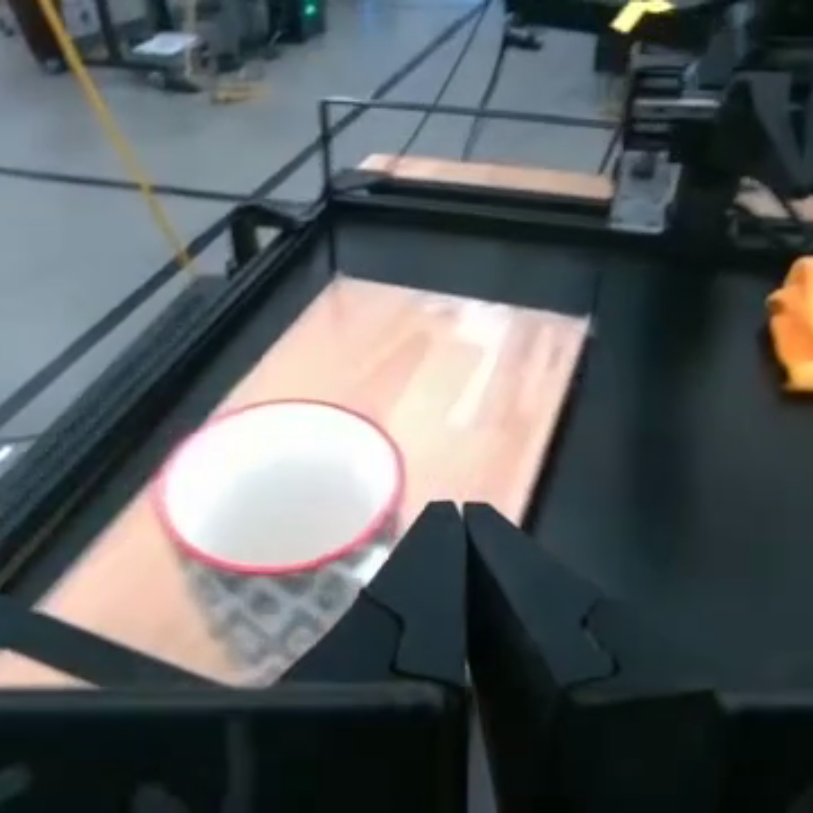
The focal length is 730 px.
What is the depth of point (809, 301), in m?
0.52
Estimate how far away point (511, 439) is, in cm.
40.7
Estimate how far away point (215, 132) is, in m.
3.18
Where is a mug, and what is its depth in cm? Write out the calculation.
Pixel: (281, 482)
Edges: (191, 583), (395, 447)
Span in the image = √((395 − 191)² + (583 − 447)²) = 245 px
True span ≈ 8.1 cm
Depth = focal length × true span / span in the image = 730 × 8.1 / 245 = 24.1 cm
